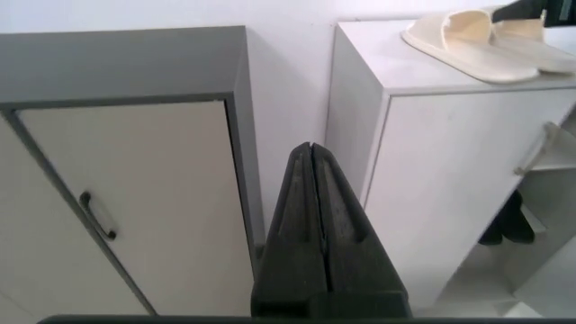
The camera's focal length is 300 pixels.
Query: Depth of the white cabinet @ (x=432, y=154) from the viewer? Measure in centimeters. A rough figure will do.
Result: Approximately 49 cm
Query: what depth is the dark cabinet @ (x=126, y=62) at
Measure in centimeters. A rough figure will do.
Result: Approximately 48 cm
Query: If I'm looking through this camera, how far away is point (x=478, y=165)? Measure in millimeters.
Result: Approximately 508 mm
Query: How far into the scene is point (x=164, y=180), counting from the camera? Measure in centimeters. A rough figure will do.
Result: Approximately 46 cm
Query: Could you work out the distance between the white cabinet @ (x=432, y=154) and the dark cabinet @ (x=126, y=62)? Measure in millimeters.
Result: Approximately 527 mm
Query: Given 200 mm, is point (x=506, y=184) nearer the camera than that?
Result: No
